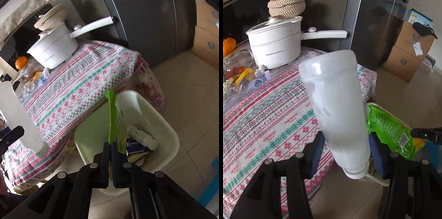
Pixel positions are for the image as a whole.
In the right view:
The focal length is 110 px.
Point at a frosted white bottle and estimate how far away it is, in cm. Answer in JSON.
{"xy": [333, 105], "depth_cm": 9.1}
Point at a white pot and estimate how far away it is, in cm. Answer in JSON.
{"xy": [274, 46], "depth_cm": 26.0}
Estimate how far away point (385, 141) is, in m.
0.258
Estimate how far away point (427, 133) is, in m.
0.157
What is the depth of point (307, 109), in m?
0.260
